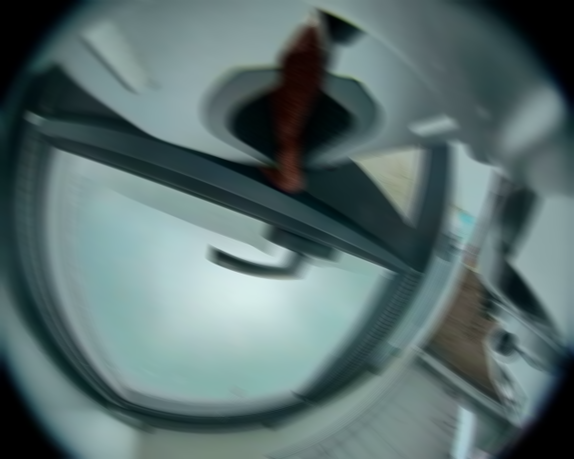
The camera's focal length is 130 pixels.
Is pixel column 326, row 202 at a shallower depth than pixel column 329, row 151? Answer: no
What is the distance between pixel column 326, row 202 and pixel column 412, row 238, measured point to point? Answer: approximately 31.1cm
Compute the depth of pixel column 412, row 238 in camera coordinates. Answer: approximately 27.2cm
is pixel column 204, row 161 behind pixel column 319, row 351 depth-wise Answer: no
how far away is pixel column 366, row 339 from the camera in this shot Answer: approximately 35.7cm
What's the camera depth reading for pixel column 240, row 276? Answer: approximately 19.3cm
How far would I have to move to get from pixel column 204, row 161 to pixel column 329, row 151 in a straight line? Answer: approximately 7.9cm
